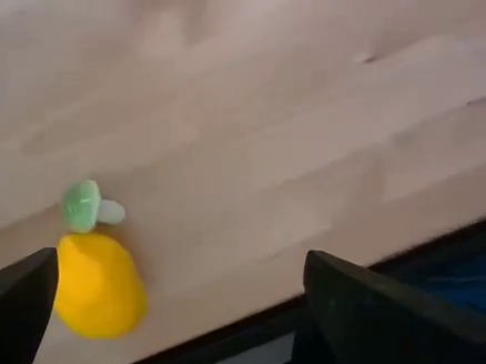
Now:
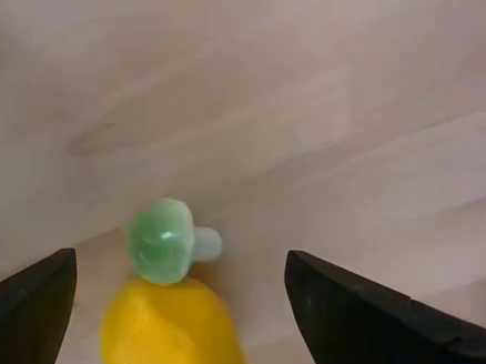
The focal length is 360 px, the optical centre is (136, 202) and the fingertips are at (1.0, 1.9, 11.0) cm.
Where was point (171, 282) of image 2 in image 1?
[86, 231]
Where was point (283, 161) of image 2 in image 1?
[161, 155]
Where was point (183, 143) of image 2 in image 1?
[97, 143]
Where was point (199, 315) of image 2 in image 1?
[107, 254]
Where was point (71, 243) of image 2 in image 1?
[24, 214]
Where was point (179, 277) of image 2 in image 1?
[92, 225]
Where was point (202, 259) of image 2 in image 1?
[109, 221]
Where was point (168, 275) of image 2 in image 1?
[85, 224]
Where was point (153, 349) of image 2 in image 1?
[78, 270]
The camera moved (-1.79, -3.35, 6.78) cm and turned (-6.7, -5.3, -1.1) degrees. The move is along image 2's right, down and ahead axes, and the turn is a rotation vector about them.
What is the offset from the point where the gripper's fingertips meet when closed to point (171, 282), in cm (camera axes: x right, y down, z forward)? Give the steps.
In image 1: (86, 231)
Lens distortion: small
Corrected for the turn = (86, 231) rotated by (6.7, 5.3, 1.1) degrees = (120, 188)
Shift in y = 188 - 282 = -94 px
Pixels from centre = 188 - 202 = -14 px
Depth = (focal length × move down - pixels from centre × move ahead) / shift = (360 × (-3.35) - (-14) × 6.78) / (-94) = (-1206 - (-94.92)) / (-94) = -1111.08 / (-94) = 11.8 cm
Right of the camera = (x - centre x) × depth / focal length = (171 - 136) × 11.8 / 360 = 1.1 cm
Down from the camera = (y - centre y) × depth / focal length = (282 - 202) × 11.8 / 360 = 2.6 cm
Offset = (right, down, depth) - fingertips = (1.1, 2.6, 11.8) - (1.0, 1.9, 11.0) = (0.1, 0.7, 0.8) cm
Between the fingers? maybe
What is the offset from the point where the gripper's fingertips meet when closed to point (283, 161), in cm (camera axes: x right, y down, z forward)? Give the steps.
In image 1: (161, 155)
Lens distortion: small
Corrected for the turn = (161, 155) rotated by (6.7, 5.3, 1.1) degrees = (197, 111)
Shift in x = 197 - 283 = -86 px
Pixels from centre = 197 - 136 = 61 px
Depth = (focal length × move right - pixels from centre × move ahead) / shift = (360 × (-1.79) - 61 × 6.78) / (-86) = (-644.4 - 413.58) / (-86) = -1057.98 / (-86) = 12.3 cm
Right of the camera = (x - centre x) × depth / focal length = (283 - 136) × 12.3 / 360 = 5.0 cm
Down from the camera = (y - centre y) × depth / focal length = (161 - 202) × 12.3 / 360 = -1.4 cm
Offset = (right, down, depth) - fingertips = (5.0, -1.4, 12.3) - (1.0, 1.9, 11.0) = (4.0, -3.3, 1.3) cm
Between the fingers? no
